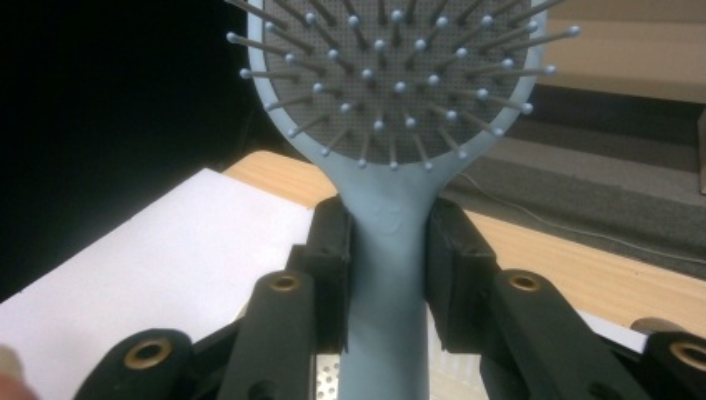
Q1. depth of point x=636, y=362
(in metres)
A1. Maybe 0.061 m.

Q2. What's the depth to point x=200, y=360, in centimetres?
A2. About 6.3 cm.

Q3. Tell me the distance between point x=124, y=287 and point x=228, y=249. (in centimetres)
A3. It comes to 10.9 cm.

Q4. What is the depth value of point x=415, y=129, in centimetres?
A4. Roughly 8.5 cm from the viewpoint.

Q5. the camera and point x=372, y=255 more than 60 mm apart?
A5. Yes

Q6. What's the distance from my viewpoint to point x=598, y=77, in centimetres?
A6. Maybe 118.9 cm.

